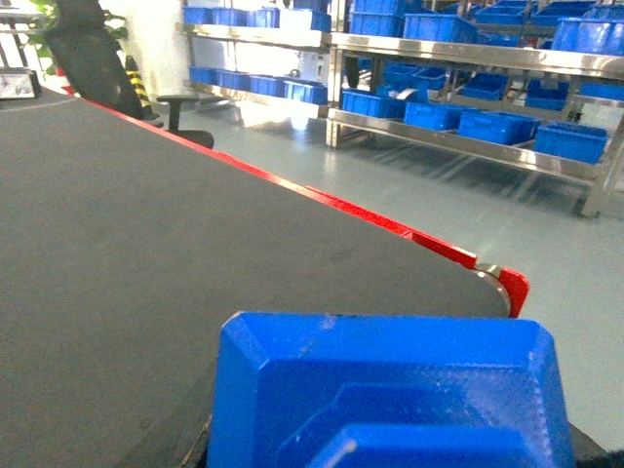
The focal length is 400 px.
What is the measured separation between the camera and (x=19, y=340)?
0.371m

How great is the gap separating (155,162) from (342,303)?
577mm

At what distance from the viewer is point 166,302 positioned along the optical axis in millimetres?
429

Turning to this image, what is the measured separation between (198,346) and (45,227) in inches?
14.27

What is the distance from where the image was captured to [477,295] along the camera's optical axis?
479 mm

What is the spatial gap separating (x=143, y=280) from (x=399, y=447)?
465mm

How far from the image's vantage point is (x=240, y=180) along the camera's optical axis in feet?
2.454

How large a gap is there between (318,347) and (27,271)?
53.7cm

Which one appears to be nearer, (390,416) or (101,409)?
(390,416)

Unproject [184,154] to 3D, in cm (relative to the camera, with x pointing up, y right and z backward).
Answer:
(19.8, -29.9, -86.5)

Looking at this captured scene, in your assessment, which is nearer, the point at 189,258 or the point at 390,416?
the point at 390,416

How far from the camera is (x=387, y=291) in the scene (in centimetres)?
46.7

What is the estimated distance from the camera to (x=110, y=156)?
83.8cm

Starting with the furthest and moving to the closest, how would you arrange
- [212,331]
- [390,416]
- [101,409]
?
[212,331]
[101,409]
[390,416]

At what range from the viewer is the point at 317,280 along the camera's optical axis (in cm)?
47.8

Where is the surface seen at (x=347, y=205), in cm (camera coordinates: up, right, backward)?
(6.6, 4.5, -66.5)

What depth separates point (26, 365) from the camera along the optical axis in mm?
347

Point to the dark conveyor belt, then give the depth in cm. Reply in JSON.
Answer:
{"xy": [147, 274], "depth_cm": 47.4}
